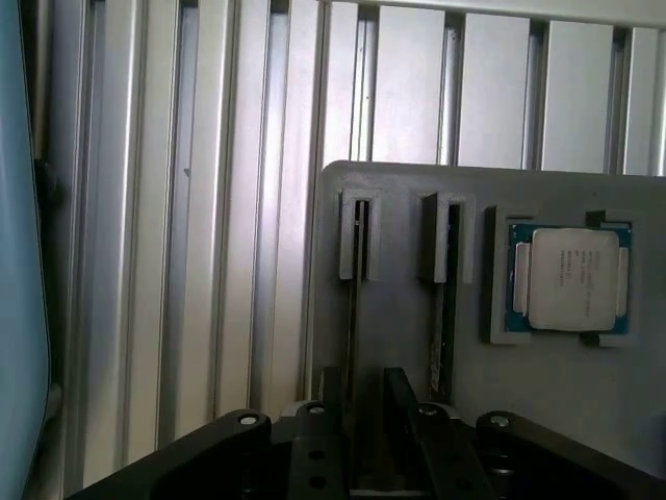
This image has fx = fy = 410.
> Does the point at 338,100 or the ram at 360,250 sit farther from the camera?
the point at 338,100
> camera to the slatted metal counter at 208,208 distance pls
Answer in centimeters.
18.3 centimeters
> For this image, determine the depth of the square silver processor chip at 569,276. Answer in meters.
0.167 meters
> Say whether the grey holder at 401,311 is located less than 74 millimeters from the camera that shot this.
no
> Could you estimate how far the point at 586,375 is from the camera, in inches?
7.2 inches
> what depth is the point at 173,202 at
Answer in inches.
7.2 inches
